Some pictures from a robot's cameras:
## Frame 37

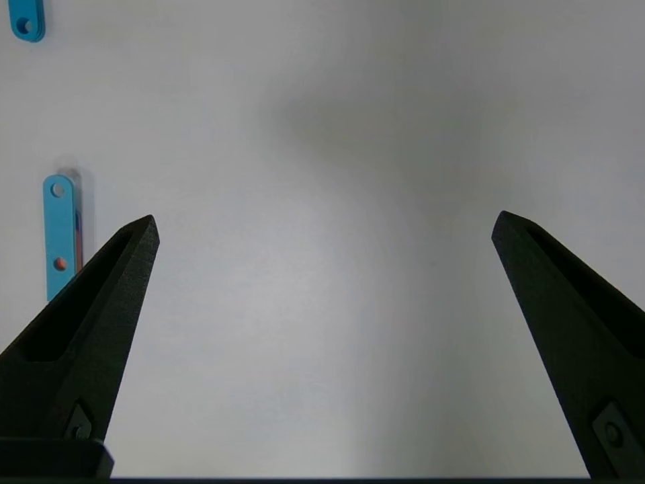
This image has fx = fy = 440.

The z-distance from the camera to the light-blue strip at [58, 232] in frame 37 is 0.28 m.
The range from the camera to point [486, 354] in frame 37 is 0.30 m.
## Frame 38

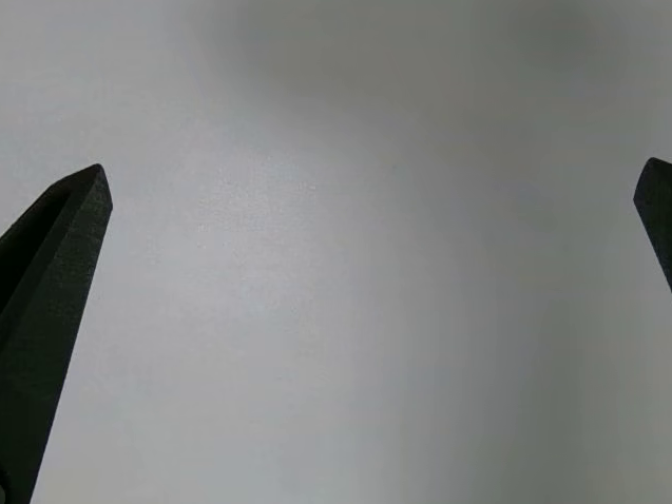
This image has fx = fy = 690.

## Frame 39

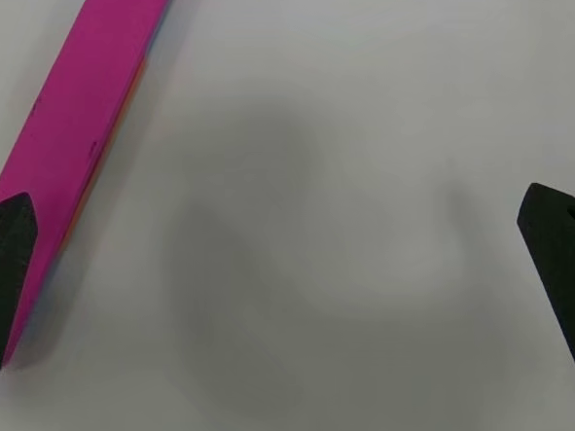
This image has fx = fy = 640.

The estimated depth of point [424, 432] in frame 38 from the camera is 0.27 m.
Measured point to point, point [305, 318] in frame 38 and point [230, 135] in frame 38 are 0.07 m apart.
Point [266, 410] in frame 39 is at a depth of 0.16 m.
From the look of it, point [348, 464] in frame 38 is 0.28 m from the camera.
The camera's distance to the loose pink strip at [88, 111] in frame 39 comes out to 0.16 m.
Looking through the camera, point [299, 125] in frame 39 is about 0.18 m away.
